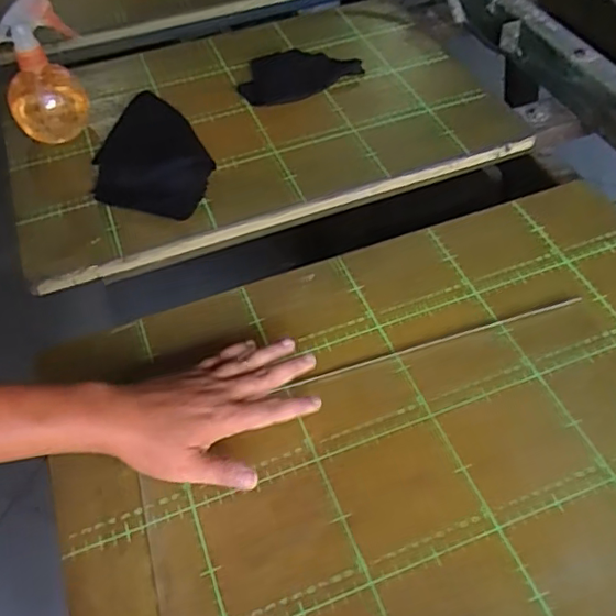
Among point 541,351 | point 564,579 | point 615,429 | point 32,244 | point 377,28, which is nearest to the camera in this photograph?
point 564,579

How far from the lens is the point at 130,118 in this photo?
30.97 inches

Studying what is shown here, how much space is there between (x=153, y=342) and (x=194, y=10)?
612 mm

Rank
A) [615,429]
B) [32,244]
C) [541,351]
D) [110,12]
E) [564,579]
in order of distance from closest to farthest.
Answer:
[564,579] < [615,429] < [541,351] < [32,244] < [110,12]

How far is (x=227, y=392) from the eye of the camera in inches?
19.51

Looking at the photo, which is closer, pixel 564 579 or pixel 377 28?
pixel 564 579

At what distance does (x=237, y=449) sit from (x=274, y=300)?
164 mm

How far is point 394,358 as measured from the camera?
22.09 inches

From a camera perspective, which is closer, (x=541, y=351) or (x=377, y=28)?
(x=541, y=351)

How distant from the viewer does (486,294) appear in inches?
23.56

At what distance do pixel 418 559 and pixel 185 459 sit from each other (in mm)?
181

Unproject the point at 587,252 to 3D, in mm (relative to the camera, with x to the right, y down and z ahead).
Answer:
(277, -55, 631)

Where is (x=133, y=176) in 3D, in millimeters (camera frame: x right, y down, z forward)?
(-194, -146, 710)

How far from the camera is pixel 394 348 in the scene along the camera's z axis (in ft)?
1.87

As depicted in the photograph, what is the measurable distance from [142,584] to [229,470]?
0.10m

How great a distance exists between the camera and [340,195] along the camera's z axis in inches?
27.34

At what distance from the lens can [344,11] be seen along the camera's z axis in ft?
3.10

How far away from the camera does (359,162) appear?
755mm

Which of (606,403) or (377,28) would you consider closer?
(606,403)

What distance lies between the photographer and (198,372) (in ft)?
1.69

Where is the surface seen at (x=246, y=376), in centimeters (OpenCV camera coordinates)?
(-4.9, 5.5, 51.2)

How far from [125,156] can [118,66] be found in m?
0.23

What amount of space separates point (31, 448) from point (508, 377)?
1.239ft
